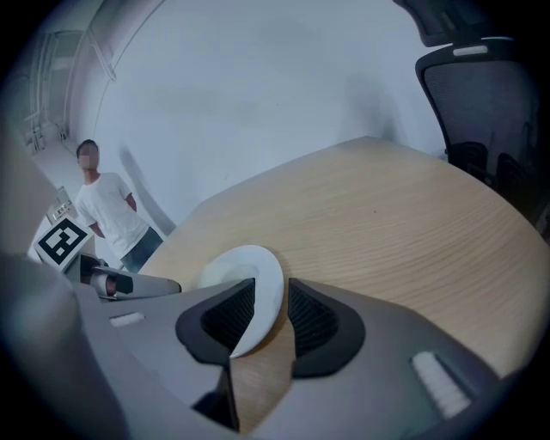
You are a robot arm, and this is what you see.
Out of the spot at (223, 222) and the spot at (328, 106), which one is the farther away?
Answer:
spot at (328, 106)
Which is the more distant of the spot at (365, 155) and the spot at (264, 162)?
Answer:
spot at (264, 162)
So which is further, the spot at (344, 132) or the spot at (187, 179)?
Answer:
spot at (187, 179)
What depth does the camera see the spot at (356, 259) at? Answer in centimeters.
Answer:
11.9
